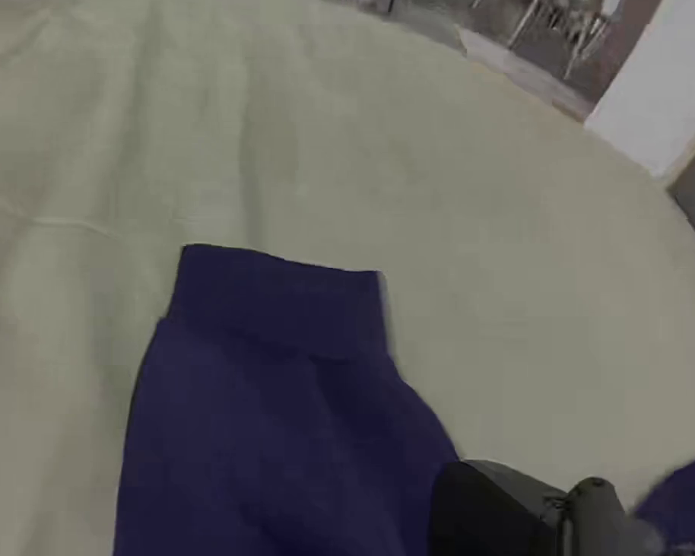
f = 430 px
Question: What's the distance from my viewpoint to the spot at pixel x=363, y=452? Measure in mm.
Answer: 185mm

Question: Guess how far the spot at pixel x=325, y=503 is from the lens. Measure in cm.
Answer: 16.1cm

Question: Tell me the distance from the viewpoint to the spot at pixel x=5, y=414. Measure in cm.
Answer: 12.5cm

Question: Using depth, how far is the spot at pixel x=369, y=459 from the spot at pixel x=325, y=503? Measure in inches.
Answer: 1.2in

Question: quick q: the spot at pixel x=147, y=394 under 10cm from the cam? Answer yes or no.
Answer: No

